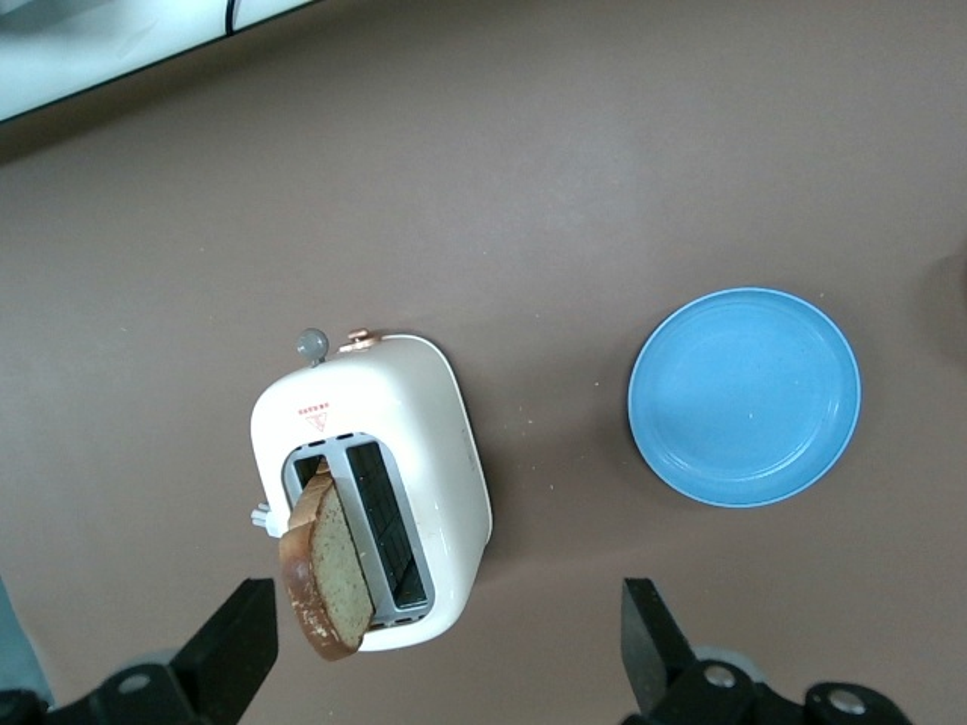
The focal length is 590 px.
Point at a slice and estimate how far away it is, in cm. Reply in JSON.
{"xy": [324, 577], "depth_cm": 37.2}
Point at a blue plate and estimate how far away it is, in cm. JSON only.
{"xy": [744, 393], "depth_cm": 53.2}
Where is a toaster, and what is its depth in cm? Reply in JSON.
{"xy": [378, 408], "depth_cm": 41.1}
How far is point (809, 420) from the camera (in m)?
0.528
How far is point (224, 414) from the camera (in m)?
0.600
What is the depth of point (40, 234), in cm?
59.1
